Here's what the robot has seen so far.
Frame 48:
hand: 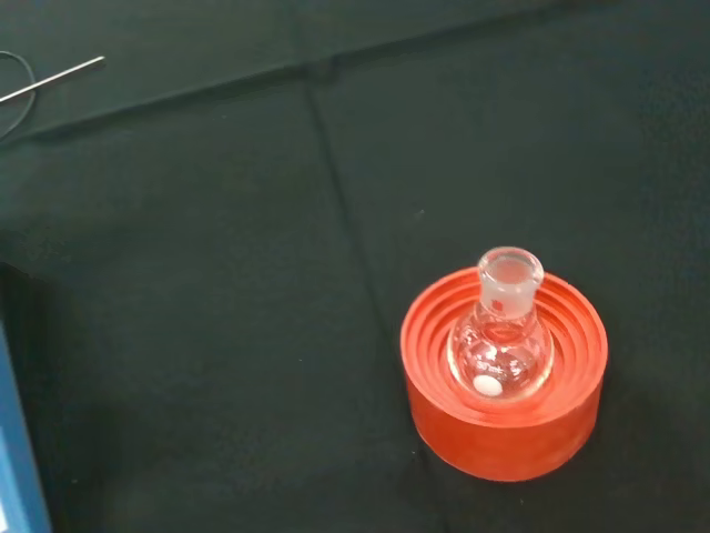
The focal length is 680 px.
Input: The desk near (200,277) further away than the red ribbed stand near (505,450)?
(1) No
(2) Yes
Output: 2
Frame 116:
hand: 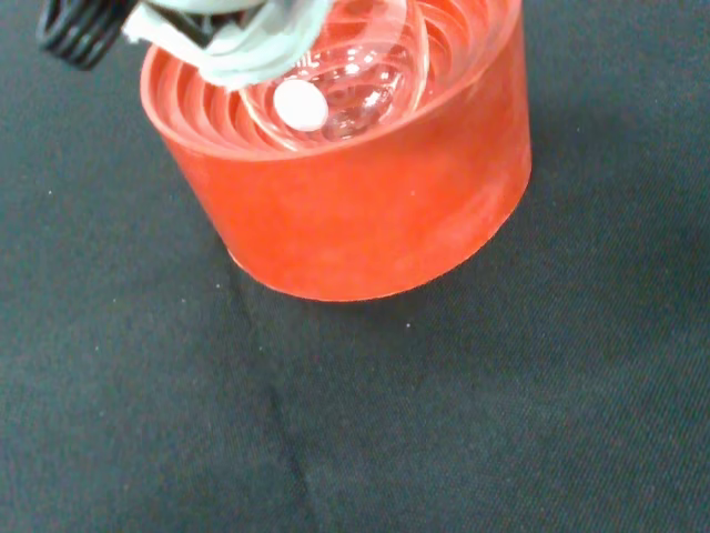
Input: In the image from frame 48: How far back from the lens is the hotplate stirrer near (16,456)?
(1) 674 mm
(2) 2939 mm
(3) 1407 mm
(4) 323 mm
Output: 4
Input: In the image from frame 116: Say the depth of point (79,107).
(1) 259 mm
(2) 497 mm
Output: 1
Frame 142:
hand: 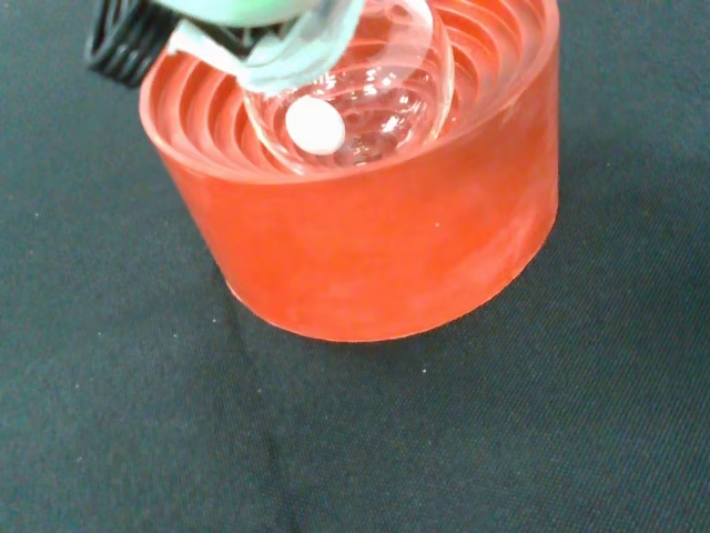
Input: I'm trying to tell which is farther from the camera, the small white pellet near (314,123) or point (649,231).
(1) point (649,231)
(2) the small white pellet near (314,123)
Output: 1
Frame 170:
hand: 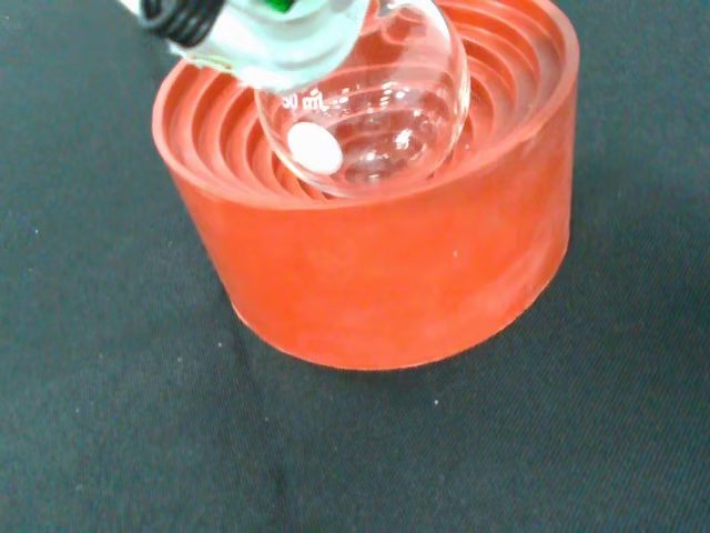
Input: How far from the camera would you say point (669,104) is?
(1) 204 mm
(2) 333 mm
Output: 1
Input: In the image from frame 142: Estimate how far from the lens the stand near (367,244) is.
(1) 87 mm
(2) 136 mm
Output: 2
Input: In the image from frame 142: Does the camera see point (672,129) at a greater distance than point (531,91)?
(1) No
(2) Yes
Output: 2
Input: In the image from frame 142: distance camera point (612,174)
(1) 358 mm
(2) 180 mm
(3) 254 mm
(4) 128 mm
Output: 2
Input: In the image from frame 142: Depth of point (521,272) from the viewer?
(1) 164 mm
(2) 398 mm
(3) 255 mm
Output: 1
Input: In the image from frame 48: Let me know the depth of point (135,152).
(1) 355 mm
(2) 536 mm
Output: 2
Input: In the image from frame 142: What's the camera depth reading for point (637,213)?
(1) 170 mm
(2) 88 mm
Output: 1
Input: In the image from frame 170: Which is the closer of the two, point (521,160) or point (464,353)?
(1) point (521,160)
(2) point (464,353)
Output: 1
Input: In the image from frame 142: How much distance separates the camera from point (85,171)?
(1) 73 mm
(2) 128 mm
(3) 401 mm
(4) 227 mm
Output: 4
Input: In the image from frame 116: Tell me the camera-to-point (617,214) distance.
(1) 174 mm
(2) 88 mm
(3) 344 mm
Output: 1
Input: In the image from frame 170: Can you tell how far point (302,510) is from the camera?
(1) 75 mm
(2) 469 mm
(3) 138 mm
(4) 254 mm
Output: 3
